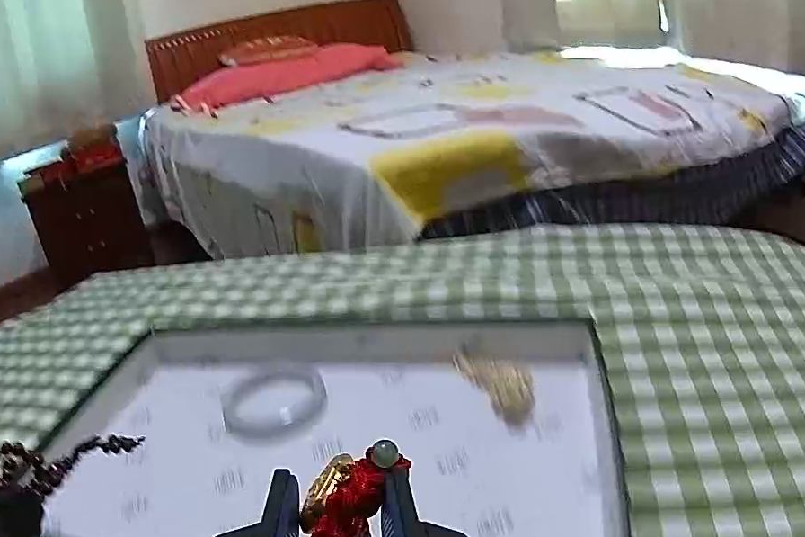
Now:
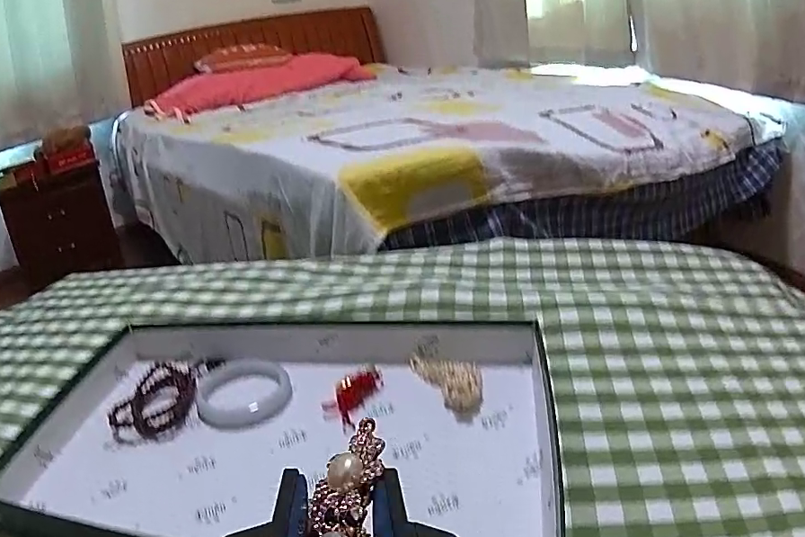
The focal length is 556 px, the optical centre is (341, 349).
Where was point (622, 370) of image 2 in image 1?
[680, 367]
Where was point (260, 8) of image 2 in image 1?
[284, 0]
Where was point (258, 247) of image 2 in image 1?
[290, 241]
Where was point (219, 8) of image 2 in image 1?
[242, 2]
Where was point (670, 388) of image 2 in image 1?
[732, 387]
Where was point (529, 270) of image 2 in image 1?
[575, 259]
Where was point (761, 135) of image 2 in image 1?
[798, 115]
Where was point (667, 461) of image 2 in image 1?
[733, 468]
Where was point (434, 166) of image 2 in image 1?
[470, 152]
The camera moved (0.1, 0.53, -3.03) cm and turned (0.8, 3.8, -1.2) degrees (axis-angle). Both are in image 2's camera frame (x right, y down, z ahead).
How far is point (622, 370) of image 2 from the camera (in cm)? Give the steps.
Same point in image 1: (680, 367)
Lens distortion: too large to triangulate
Depth by eye ~ 36.0 cm
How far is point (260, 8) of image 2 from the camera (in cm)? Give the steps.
Same point in image 1: (284, 0)
Lens distortion: too large to triangulate
Depth by eye ~ 242.6 cm
